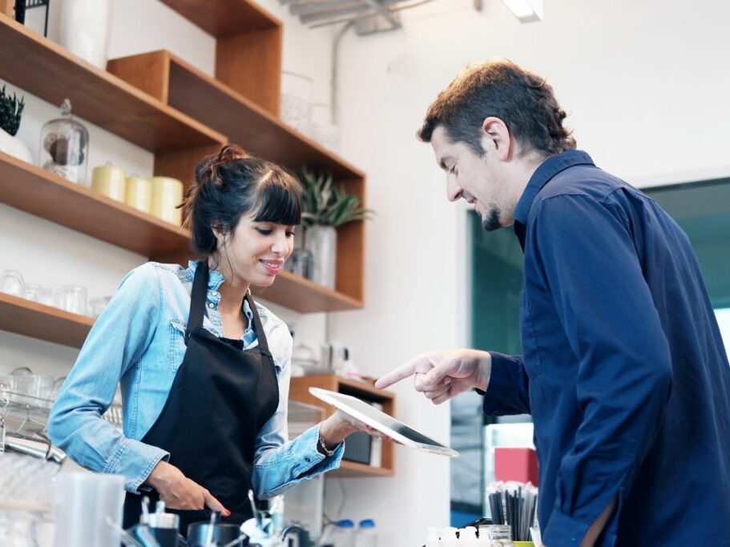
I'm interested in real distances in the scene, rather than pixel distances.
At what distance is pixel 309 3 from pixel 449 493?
2565mm

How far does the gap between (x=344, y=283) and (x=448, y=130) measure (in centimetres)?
308

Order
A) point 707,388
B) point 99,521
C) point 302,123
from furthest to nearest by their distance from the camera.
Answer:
1. point 302,123
2. point 707,388
3. point 99,521

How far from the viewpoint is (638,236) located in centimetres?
136

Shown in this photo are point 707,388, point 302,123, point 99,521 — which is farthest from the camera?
point 302,123

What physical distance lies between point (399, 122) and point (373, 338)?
1.14 metres

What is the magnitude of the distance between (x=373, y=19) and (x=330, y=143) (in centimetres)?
84

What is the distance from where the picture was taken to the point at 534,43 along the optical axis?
184 inches

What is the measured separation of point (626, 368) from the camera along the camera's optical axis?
118 centimetres

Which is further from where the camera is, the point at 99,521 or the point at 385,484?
the point at 385,484

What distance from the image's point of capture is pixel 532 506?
2.28 meters

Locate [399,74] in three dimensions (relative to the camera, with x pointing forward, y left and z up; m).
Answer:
(5.02, -0.18, 1.05)

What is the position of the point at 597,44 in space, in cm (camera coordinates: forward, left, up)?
(455, -111, 110)

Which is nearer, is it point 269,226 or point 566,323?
point 566,323

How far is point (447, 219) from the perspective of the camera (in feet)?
15.6

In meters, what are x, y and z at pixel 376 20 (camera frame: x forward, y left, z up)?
(5.15, -0.06, 1.37)

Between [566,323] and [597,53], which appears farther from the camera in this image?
[597,53]

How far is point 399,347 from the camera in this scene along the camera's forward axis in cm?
473

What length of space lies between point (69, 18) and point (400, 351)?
227 centimetres

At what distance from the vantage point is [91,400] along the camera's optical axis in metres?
1.82

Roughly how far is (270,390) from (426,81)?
3166mm

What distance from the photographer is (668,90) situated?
4366 millimetres

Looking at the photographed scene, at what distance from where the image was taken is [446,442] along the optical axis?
4.55 meters
